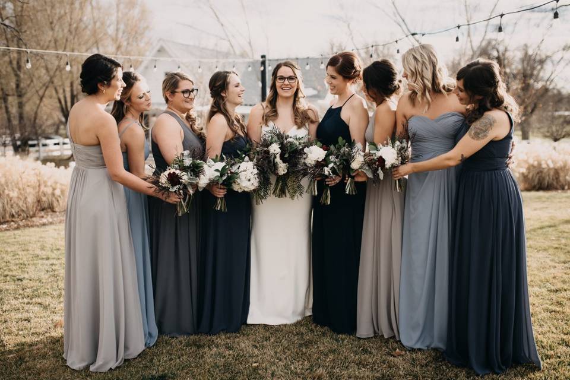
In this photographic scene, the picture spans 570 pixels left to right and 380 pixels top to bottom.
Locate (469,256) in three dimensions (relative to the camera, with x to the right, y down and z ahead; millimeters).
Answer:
(1564, 565, 3951)

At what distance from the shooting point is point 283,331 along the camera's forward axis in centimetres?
495

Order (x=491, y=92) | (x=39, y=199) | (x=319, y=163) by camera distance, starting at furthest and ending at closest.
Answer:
(x=39, y=199)
(x=319, y=163)
(x=491, y=92)

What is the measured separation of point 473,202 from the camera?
3932mm

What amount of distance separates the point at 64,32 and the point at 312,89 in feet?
47.6

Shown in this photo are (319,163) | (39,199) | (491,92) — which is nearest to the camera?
(491,92)

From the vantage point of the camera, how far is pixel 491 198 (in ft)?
12.6

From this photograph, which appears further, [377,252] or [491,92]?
[377,252]

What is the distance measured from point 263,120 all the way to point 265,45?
1355cm

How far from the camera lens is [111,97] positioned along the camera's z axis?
157 inches

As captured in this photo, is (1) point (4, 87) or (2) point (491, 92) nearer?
(2) point (491, 92)

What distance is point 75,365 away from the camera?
4.11m

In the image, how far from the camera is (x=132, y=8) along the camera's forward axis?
2919cm

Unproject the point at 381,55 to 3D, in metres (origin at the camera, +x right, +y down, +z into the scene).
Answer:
(4.74, -6.60, 22.94)

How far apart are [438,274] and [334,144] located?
5.29 feet

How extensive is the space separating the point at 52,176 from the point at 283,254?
8770 millimetres

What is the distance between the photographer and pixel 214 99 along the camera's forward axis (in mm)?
4945

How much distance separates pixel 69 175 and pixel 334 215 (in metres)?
9.59

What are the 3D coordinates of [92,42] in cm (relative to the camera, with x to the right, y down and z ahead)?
(-1126, -865, 2739)

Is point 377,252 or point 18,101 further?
point 18,101

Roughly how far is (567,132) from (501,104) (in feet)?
99.7

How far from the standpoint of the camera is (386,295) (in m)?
4.70

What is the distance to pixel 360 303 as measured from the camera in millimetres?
4816
